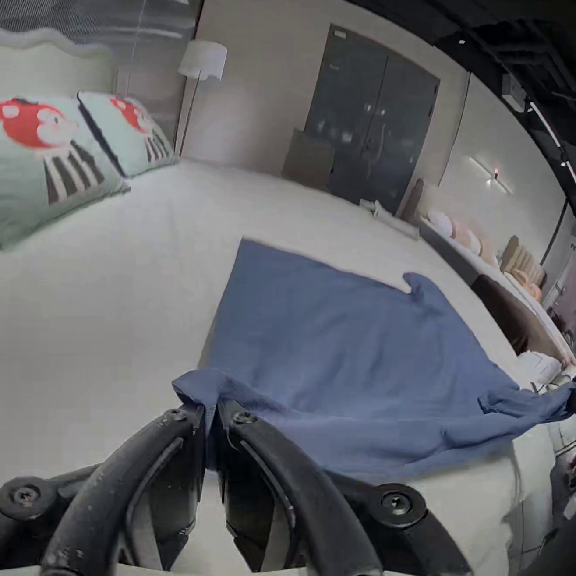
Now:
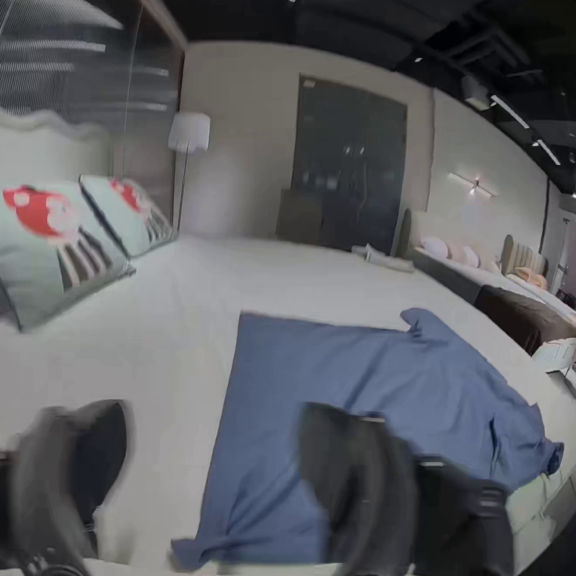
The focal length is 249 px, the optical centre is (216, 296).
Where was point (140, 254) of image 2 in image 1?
[137, 174]
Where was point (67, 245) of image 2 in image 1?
[56, 157]
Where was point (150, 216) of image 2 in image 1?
[150, 136]
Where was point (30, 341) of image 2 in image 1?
[8, 259]
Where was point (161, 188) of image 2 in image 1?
[166, 114]
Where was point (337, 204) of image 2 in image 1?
[349, 157]
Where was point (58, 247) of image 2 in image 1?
[46, 158]
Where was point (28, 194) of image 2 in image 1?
[19, 105]
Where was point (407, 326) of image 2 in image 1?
[409, 288]
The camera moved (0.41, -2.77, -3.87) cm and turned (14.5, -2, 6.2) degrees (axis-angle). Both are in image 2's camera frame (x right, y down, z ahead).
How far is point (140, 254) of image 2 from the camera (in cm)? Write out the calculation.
Match in image 1: (137, 174)
Lens distortion: too large to triangulate
Estimated depth ≈ 92.5 cm
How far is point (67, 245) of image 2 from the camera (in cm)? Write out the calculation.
Match in image 1: (56, 157)
Lens distortion: too large to triangulate
Estimated depth ≈ 52.7 cm
